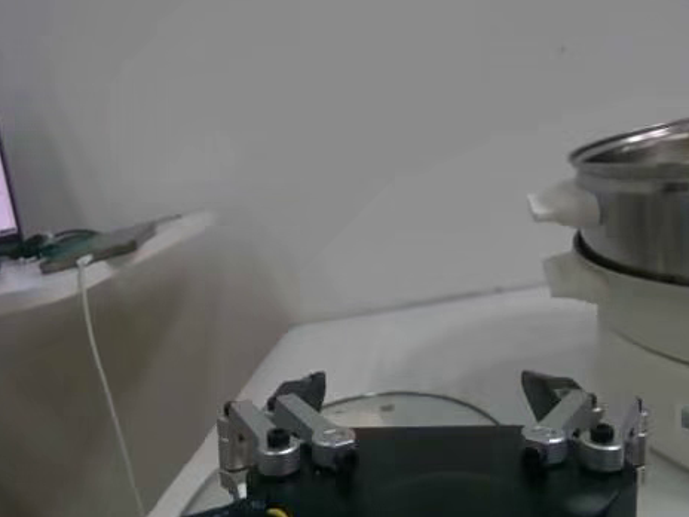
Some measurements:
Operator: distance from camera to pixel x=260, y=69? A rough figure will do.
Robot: 717 mm
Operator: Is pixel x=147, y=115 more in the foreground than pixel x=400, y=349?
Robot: No
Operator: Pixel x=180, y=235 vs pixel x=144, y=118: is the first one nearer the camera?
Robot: Yes
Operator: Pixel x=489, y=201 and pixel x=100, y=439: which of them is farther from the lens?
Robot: Pixel x=100, y=439
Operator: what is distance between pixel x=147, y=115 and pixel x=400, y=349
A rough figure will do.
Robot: 518 mm
